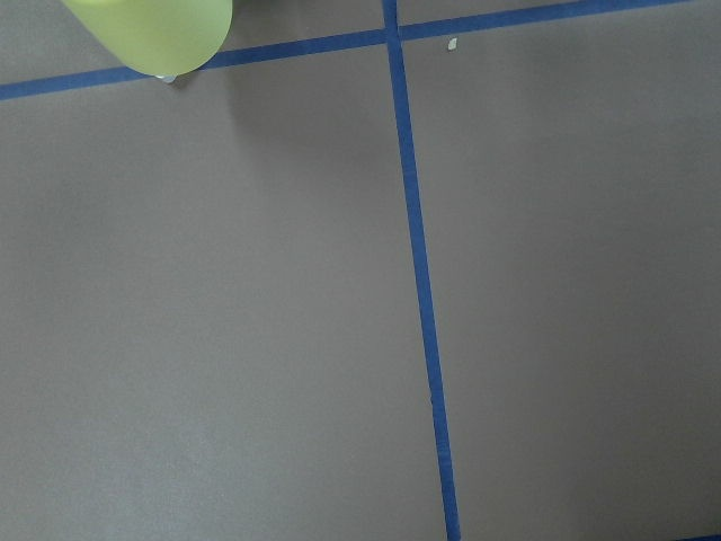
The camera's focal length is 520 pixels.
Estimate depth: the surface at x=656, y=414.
It's about 15.1 inches away.

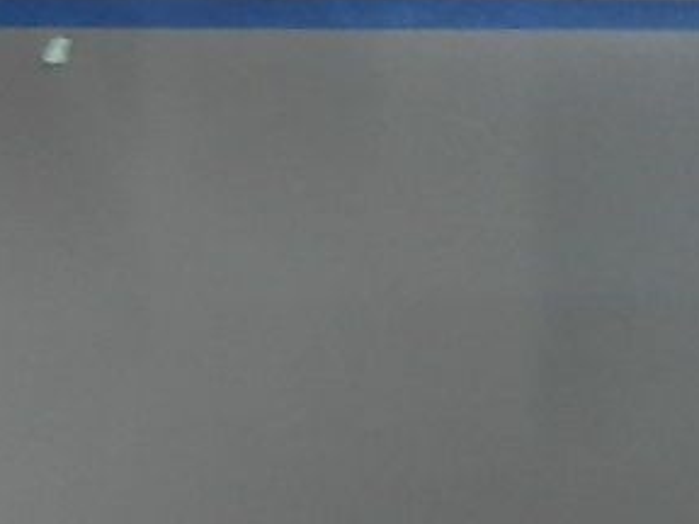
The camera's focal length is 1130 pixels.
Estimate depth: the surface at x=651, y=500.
It's about 12.7 inches away.

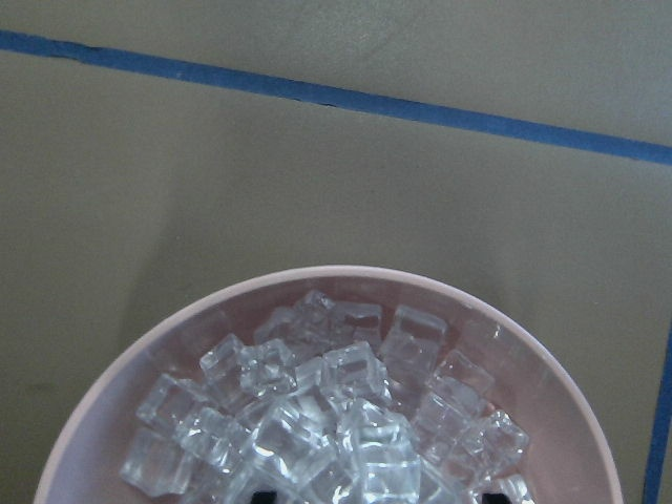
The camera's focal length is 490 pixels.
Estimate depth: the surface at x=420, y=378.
It's about 8.2 inches away.

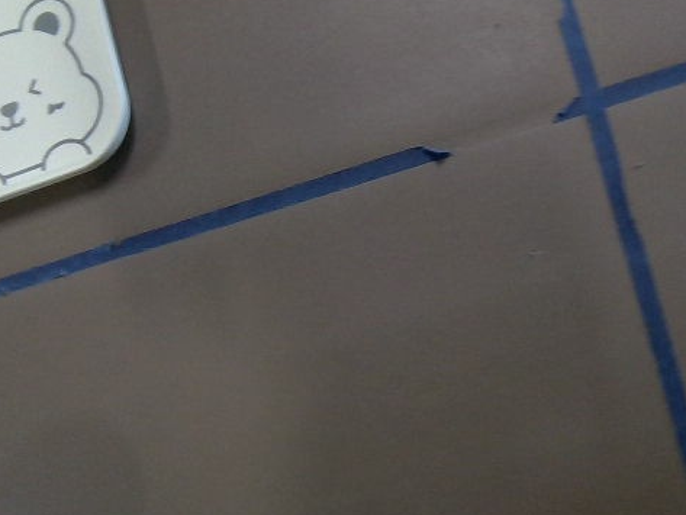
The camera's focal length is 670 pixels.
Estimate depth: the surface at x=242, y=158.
It's about 14.4 inches away.

